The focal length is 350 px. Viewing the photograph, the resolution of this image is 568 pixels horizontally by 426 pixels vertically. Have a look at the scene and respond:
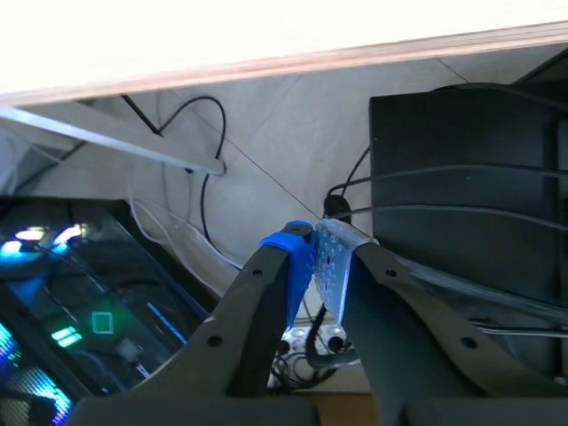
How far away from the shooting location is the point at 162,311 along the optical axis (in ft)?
2.54

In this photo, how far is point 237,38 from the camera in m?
0.12

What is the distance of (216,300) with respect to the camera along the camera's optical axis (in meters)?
0.85

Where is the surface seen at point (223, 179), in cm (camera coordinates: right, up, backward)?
(-15.7, 10.1, -87.2)

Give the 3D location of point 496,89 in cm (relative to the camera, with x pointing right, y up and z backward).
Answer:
(17.9, 11.1, -29.3)

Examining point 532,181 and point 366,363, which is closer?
point 366,363

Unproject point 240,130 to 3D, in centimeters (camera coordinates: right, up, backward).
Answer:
(-11.1, 22.0, -85.8)

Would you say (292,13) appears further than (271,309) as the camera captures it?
Yes

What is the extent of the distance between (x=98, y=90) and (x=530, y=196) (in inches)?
13.39

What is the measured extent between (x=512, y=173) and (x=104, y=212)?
0.80 metres

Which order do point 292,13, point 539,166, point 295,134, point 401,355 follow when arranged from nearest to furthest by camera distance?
point 401,355 < point 292,13 < point 539,166 < point 295,134

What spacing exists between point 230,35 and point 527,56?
862mm

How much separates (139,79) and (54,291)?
74.1 centimetres

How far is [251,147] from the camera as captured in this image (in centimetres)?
85.5

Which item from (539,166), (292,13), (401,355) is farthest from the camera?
(539,166)

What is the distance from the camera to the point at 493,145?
0.31 m

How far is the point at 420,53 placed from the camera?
121 millimetres

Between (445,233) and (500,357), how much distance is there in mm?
285

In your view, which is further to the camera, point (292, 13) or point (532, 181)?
point (532, 181)

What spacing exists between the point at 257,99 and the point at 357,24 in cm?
77.6

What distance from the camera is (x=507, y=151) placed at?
309 mm

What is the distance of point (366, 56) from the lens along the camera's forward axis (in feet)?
0.39

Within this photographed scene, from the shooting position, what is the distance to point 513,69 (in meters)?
0.74
